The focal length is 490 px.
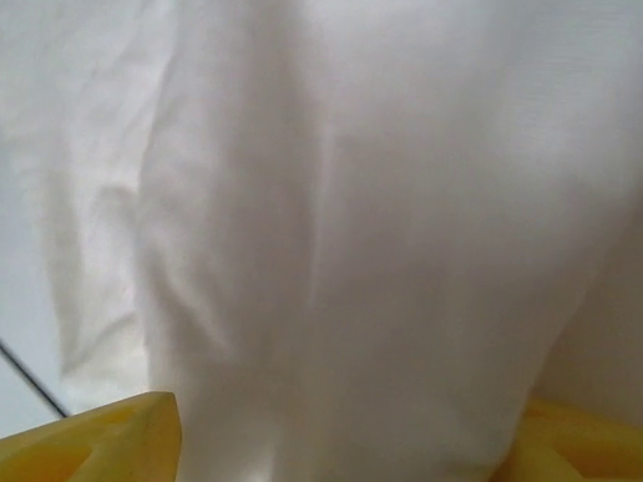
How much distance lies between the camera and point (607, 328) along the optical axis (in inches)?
3.35

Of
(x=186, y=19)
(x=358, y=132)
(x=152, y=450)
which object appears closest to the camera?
(x=152, y=450)

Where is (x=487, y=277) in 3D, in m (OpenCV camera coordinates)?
(0.031, 0.007, 0.092)

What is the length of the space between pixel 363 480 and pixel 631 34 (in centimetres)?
9.0

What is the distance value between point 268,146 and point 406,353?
0.185 feet

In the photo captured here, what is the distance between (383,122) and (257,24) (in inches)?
1.64

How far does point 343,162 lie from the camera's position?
10.8cm

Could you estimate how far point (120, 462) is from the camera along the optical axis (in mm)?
67

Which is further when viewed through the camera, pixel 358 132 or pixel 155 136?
pixel 155 136

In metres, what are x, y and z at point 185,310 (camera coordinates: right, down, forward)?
(-0.034, 0.018, 0.123)

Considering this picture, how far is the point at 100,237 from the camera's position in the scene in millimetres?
149

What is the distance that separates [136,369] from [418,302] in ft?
0.285

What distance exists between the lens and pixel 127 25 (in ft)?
0.464

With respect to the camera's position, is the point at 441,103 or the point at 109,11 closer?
the point at 441,103

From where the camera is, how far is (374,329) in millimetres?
101

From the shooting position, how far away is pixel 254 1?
0.117m

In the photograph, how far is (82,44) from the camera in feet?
0.496

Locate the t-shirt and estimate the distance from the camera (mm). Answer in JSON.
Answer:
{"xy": [357, 178], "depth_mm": 107}
